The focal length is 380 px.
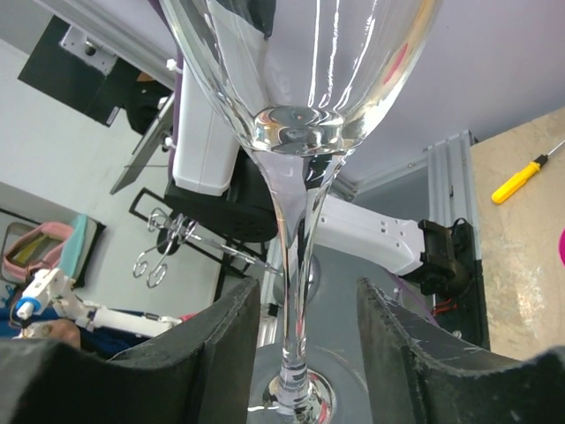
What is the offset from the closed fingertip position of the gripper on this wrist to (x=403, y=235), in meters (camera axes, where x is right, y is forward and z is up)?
(0.152, 0.351, -0.003)

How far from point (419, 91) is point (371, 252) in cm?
32.4

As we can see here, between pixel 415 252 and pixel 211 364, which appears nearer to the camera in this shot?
pixel 211 364

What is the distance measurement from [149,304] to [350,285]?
2.240m

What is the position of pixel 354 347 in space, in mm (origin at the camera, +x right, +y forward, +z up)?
(134, 700, -252)

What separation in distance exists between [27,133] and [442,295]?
2.669m

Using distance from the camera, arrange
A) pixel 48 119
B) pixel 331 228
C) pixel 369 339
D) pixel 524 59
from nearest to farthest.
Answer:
pixel 369 339 < pixel 331 228 < pixel 524 59 < pixel 48 119

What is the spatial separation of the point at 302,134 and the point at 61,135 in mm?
2845

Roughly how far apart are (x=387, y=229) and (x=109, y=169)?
2537 millimetres

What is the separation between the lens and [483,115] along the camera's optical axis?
2.169 ft

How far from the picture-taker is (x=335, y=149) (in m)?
0.111

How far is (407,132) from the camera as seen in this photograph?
736mm

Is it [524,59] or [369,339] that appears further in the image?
[524,59]

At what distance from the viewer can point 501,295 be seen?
1.726ft

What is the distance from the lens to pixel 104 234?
259.4cm

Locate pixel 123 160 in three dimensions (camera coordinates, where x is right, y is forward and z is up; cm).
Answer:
(-108.0, 270.0, 35.1)

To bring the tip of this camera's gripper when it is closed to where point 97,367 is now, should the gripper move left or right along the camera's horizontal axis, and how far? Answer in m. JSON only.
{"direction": "left", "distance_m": 0.030}

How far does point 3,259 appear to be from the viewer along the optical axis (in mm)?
2377

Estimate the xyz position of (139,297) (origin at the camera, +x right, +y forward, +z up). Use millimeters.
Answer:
(-961, 2664, -579)

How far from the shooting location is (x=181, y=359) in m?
0.067

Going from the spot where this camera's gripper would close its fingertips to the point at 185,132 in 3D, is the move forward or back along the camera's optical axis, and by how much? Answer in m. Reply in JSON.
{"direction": "forward", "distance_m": 0.184}

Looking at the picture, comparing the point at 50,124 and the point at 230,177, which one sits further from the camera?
the point at 50,124

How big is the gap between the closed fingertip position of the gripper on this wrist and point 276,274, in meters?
0.799

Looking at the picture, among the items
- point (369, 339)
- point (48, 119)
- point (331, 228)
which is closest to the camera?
point (369, 339)

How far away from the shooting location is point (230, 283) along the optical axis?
3.022m

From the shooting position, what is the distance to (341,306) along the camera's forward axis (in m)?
0.774

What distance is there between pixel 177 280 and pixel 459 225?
2.472m
